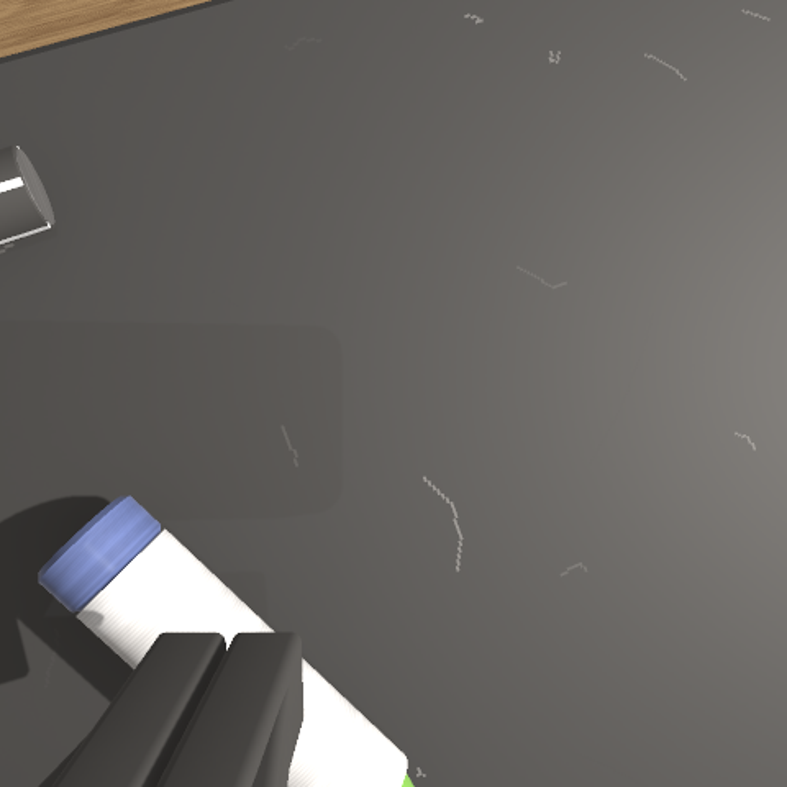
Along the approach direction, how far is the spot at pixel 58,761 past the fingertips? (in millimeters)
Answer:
It's 32 mm.
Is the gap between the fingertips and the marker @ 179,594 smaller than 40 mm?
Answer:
yes
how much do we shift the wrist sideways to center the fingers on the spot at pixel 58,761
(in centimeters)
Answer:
3.9 cm to the left, approximately.
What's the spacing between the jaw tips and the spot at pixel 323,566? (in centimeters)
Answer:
About 4.6 cm from the spot at pixel 323,566.
